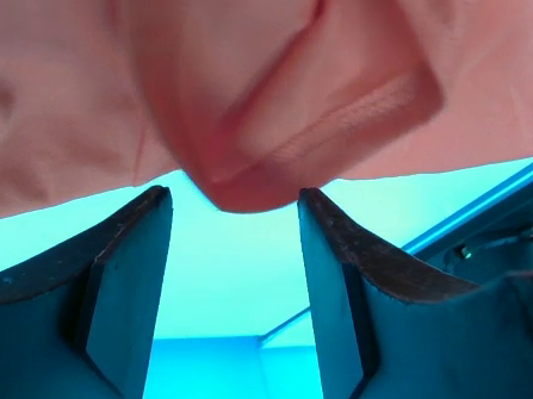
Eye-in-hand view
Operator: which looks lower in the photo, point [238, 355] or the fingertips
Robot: Point [238, 355].
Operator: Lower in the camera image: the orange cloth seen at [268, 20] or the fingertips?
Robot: The fingertips.
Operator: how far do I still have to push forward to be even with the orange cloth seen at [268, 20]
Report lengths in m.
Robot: 0.032 meters.
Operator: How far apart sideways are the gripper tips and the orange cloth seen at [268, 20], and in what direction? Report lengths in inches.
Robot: 0.4 inches to the right.
